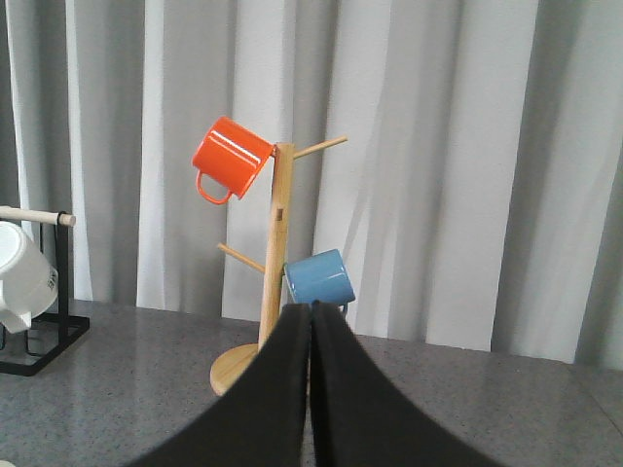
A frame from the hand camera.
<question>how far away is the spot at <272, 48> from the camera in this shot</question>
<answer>0.658m</answer>
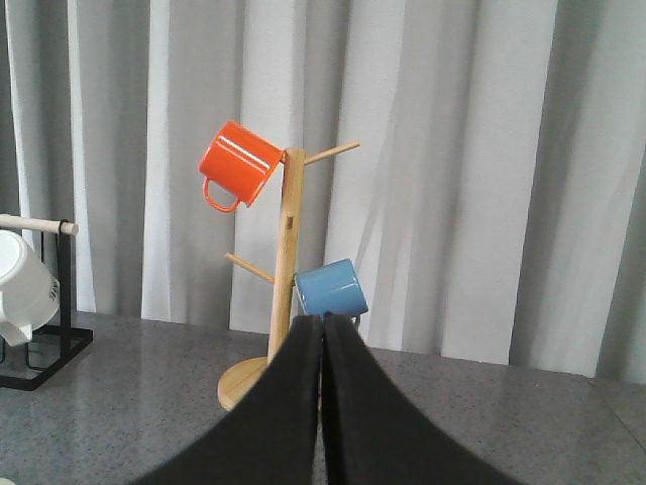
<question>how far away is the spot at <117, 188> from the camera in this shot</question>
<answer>0.747m</answer>
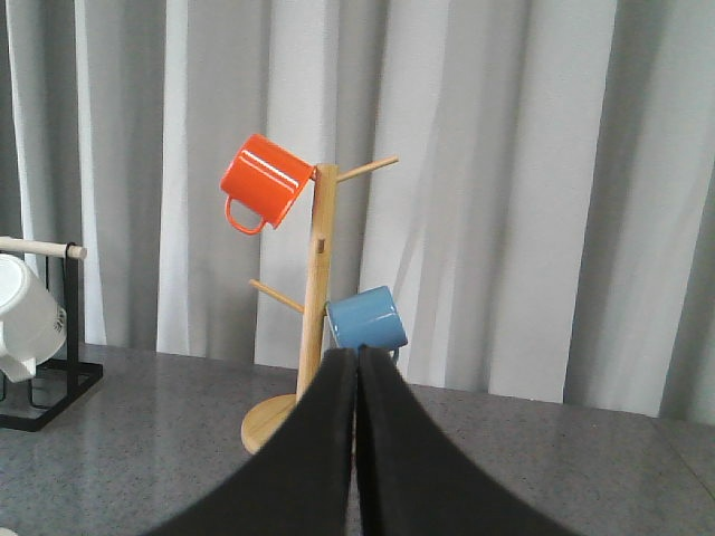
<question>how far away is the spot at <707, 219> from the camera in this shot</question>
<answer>0.646m</answer>
